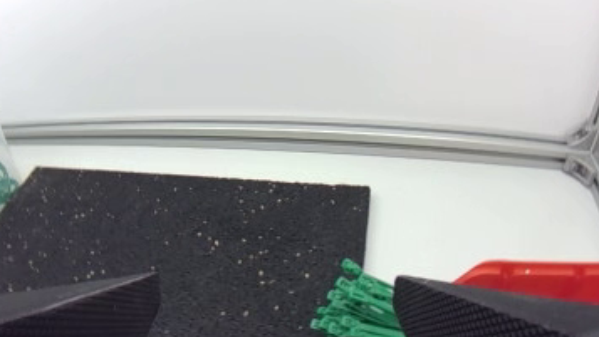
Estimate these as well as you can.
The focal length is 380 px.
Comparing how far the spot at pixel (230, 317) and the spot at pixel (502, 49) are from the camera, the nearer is the spot at pixel (230, 317).
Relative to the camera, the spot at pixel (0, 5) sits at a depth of 21 in.
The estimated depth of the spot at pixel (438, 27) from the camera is 18 in.
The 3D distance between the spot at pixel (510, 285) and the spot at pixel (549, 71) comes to 14 in.
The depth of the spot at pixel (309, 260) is 16 in.
